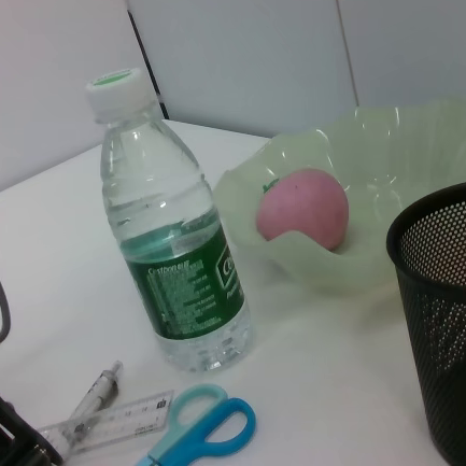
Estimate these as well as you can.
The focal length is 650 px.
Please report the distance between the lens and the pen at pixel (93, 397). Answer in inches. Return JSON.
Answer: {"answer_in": 15.0}
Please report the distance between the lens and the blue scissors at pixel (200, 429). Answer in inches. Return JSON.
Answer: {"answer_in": 13.4}
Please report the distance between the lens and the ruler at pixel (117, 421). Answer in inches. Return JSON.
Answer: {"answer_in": 14.6}
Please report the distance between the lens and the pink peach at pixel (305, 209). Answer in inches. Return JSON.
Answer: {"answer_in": 17.1}
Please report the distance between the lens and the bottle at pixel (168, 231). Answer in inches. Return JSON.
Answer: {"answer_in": 13.7}
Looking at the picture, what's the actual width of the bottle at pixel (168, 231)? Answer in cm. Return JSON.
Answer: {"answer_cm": 5.7}
